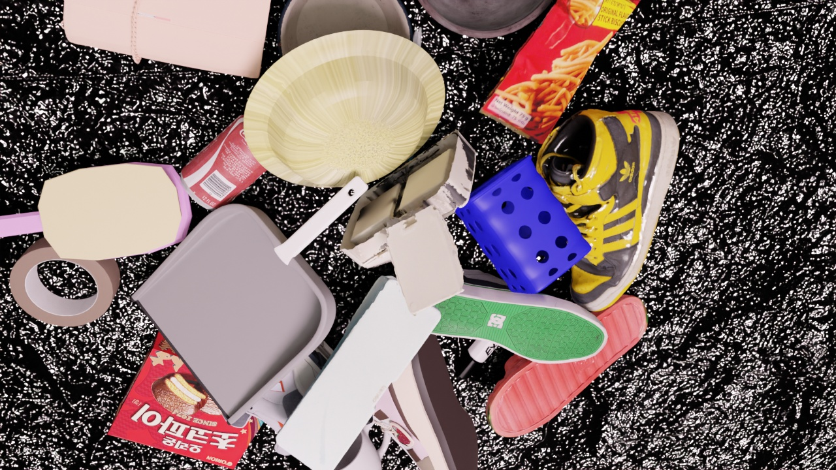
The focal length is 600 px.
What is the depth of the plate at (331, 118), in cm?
53.4
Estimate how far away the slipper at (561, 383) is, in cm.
76.0
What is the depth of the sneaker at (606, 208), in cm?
65.1
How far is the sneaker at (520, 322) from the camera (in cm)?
68.9
